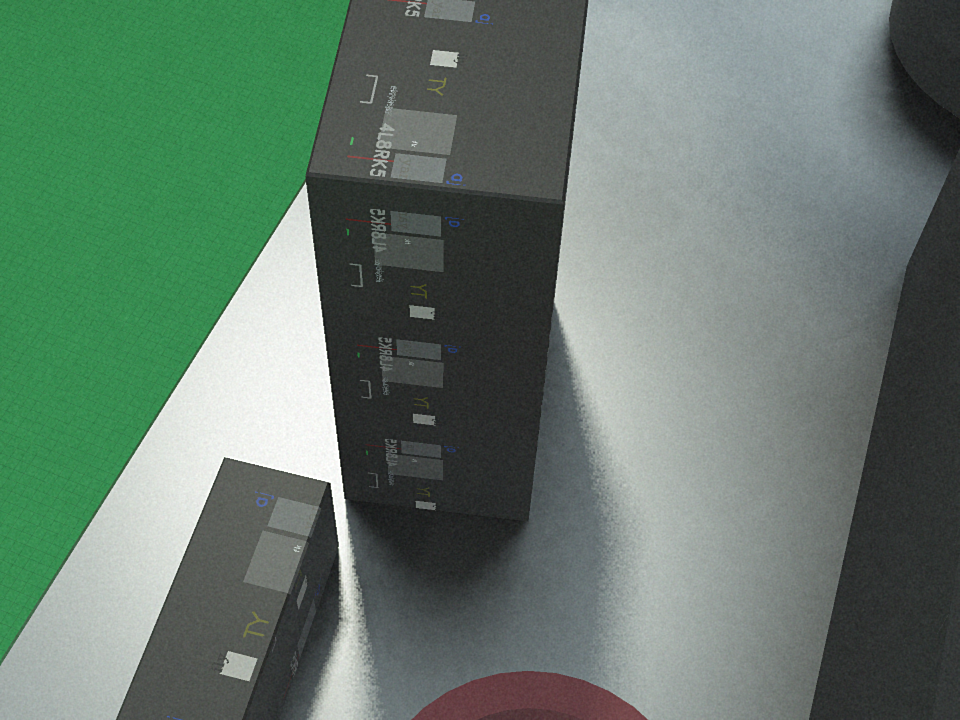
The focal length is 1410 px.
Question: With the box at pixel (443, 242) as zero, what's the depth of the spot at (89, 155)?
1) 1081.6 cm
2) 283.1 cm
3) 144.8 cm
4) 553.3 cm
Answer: 3) 144.8 cm

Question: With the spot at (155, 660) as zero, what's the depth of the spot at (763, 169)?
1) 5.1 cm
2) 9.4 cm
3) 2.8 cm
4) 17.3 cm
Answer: 4) 17.3 cm

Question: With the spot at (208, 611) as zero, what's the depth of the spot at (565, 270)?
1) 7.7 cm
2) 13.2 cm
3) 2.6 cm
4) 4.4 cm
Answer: 2) 13.2 cm

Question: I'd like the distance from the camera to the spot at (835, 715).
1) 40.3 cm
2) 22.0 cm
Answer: 1) 40.3 cm

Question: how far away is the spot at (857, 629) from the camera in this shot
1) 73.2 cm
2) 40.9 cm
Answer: 2) 40.9 cm

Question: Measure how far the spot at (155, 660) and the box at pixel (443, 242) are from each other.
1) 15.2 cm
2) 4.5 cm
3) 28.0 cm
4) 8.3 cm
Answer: 1) 15.2 cm

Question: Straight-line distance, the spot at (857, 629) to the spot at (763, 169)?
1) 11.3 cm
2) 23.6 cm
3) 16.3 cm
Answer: 2) 23.6 cm

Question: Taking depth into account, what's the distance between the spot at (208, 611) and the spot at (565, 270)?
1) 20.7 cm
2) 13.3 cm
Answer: 1) 20.7 cm

